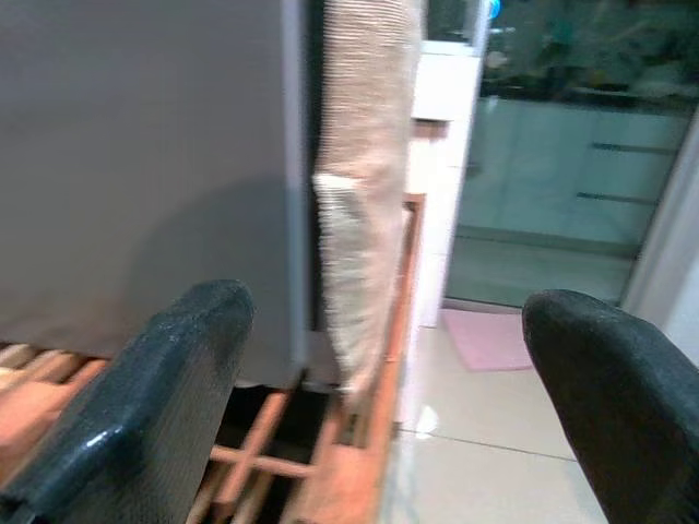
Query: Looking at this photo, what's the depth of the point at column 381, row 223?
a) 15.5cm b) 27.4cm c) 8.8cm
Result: b)
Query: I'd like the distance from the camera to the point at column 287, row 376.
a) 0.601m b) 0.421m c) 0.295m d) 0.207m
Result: c)
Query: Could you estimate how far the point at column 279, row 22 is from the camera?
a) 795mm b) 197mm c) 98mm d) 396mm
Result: b)
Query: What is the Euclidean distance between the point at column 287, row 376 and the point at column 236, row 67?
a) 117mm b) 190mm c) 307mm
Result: b)
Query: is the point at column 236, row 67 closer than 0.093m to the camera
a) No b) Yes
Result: a)
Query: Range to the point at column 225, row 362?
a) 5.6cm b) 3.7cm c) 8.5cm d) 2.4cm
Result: c)
